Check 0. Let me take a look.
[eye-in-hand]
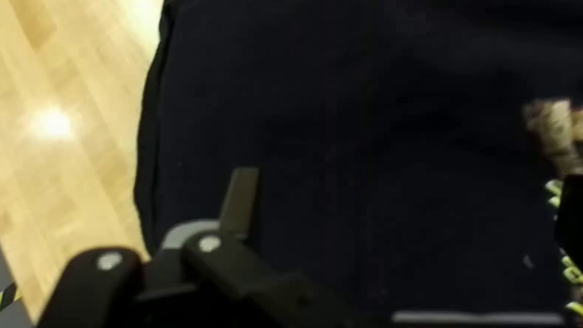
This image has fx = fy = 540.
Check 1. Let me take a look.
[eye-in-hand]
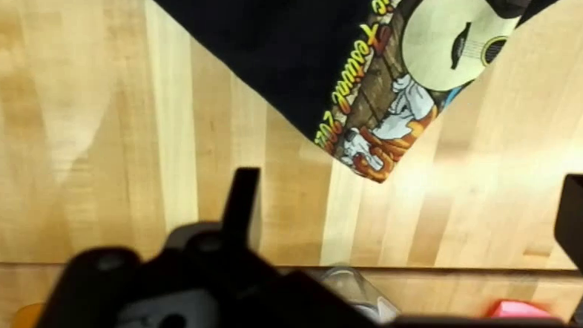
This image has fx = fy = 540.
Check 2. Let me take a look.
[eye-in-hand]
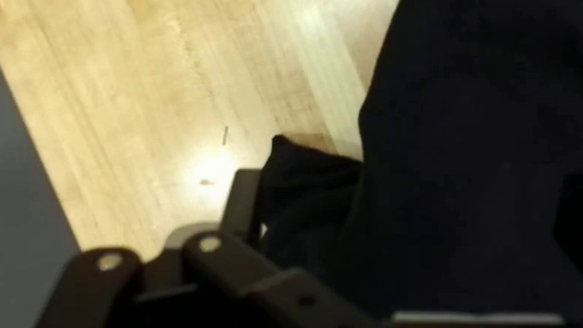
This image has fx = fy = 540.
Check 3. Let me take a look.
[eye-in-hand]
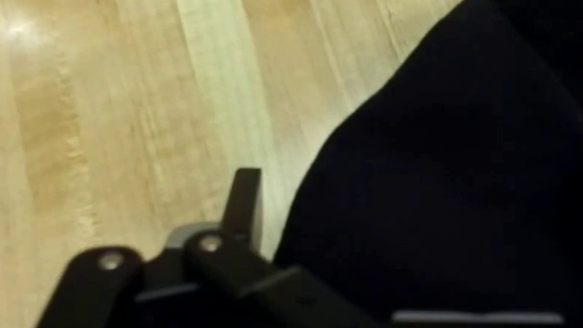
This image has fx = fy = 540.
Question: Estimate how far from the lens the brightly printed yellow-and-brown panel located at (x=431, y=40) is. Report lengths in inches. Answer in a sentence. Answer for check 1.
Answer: The camera is separated from the brightly printed yellow-and-brown panel located at (x=431, y=40) by 10.8 inches.

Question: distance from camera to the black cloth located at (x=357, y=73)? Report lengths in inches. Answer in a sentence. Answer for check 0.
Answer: Relative to the camera, the black cloth located at (x=357, y=73) sits at a depth of 11.0 inches.

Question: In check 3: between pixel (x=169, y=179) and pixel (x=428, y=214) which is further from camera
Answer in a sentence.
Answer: Between pixel (x=169, y=179) and pixel (x=428, y=214), the one lying at greater depth is pixel (x=169, y=179).

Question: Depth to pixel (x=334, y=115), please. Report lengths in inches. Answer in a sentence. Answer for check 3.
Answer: Pixel (x=334, y=115) is at a depth of 8.2 inches.

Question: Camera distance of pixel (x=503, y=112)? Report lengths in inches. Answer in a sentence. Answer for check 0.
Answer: The image puts pixel (x=503, y=112) at a depth of 10.0 inches.

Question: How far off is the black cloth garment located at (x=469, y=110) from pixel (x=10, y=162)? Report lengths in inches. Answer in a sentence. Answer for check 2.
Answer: As the crow flies, pixel (x=10, y=162) to the black cloth garment located at (x=469, y=110) is 58.6 inches.

